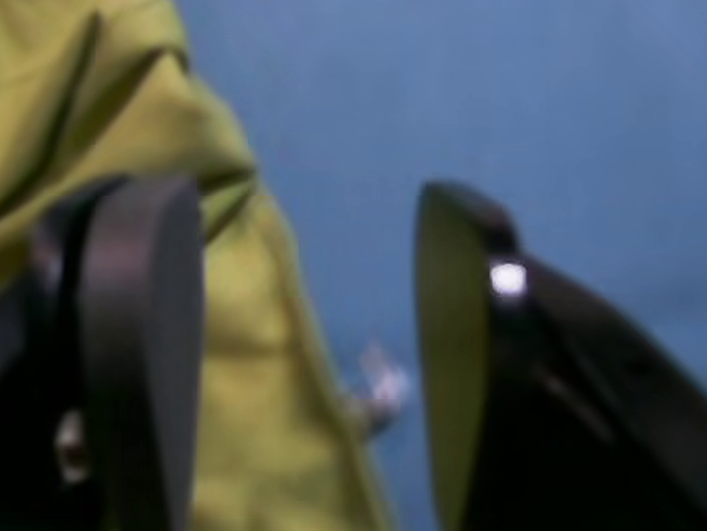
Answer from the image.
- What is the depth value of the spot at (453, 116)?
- Approximately 24.5 centimetres.
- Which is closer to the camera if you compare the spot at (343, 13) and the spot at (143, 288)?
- The spot at (143, 288) is closer.
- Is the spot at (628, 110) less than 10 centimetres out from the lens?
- No
